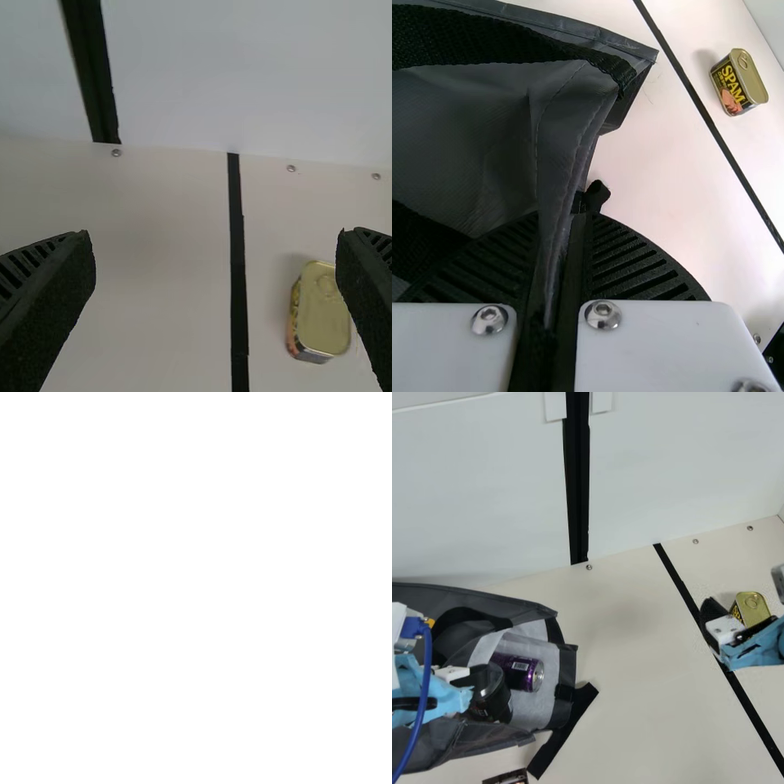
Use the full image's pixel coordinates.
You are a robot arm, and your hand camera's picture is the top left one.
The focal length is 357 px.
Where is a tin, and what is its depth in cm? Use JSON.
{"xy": [321, 311], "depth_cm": 36.8}
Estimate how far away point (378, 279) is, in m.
0.086
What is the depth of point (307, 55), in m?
0.413
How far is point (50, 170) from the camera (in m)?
0.467
